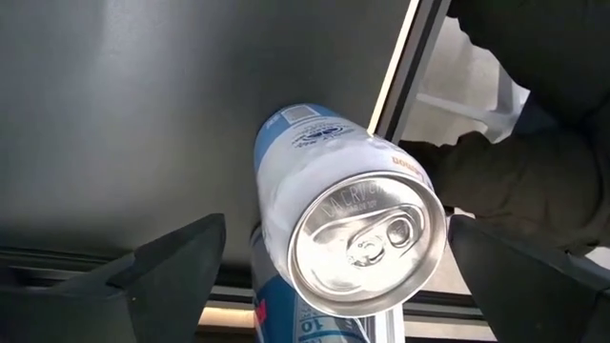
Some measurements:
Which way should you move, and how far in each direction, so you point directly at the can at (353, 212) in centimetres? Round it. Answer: right by 0 cm and up by 1 cm
